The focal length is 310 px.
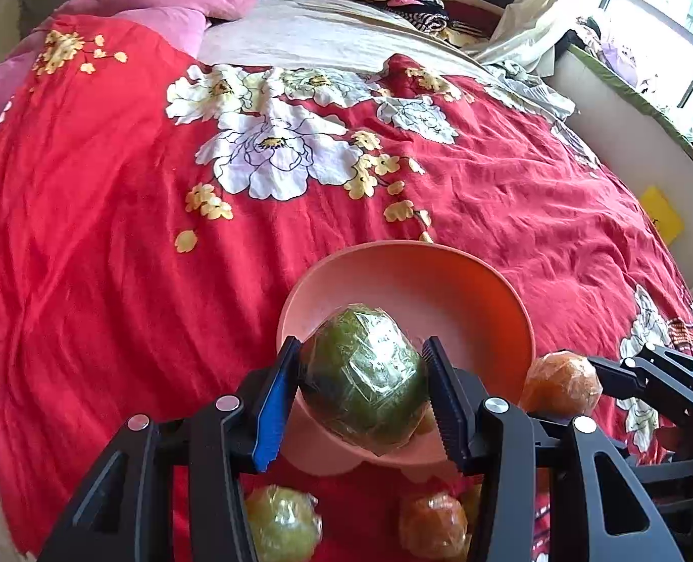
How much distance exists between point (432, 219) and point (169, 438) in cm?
23.1

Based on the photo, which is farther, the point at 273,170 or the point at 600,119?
the point at 600,119

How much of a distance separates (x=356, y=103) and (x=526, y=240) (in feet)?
0.792

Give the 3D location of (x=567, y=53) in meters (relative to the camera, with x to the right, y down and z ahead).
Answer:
(1.280, -1.330, 1.088)

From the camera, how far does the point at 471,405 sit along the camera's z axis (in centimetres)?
7.8

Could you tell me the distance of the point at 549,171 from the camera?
31.6 centimetres

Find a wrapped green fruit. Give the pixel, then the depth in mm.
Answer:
[283, 529], 101 mm

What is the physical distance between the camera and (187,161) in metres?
0.235

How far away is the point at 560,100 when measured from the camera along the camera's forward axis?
104.4cm

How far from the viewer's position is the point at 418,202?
0.238 m

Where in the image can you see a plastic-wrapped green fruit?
(363, 385)

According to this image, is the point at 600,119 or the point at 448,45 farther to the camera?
the point at 600,119

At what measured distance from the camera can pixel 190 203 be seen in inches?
8.08

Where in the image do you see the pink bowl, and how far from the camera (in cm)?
(411, 272), 19.9 cm

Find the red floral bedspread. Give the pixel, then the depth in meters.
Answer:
(108, 251), 0.175 meters

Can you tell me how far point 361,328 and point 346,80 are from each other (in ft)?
1.403

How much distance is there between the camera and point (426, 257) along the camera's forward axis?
7.87 inches

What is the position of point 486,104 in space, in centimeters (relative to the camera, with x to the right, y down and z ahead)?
(22.4, -28.6, 40.8)

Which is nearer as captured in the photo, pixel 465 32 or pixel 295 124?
pixel 295 124

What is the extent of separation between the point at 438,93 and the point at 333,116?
0.555 ft

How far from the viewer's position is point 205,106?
290 mm
